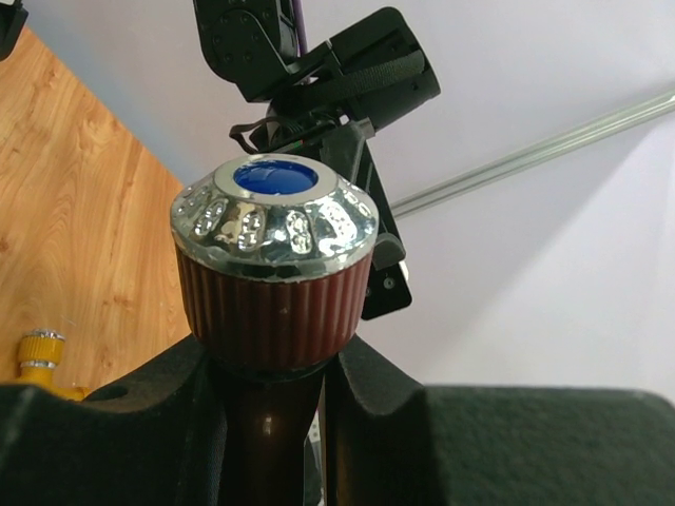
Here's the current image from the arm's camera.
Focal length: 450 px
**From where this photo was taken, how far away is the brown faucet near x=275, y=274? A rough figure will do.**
0.07 metres

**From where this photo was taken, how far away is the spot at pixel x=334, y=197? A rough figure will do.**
0.08 metres

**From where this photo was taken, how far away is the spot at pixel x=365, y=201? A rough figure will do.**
0.08 metres

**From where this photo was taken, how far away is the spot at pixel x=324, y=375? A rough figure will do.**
0.10 metres

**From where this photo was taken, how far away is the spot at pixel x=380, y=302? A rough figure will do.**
0.33 metres

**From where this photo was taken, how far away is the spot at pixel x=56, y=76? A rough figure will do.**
0.61 metres

